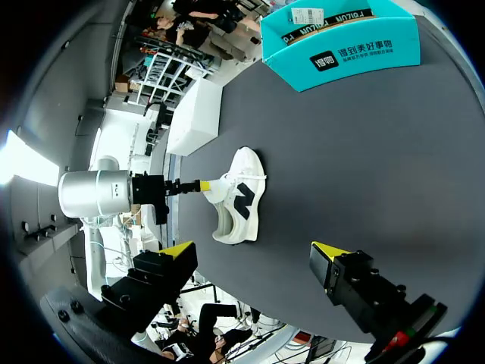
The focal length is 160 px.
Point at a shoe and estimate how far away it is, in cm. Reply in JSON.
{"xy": [235, 195], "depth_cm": 42.4}
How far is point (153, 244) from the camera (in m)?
3.74
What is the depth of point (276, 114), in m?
0.45
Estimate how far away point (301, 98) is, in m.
0.39
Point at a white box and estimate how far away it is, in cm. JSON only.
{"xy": [194, 127], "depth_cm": 59.1}
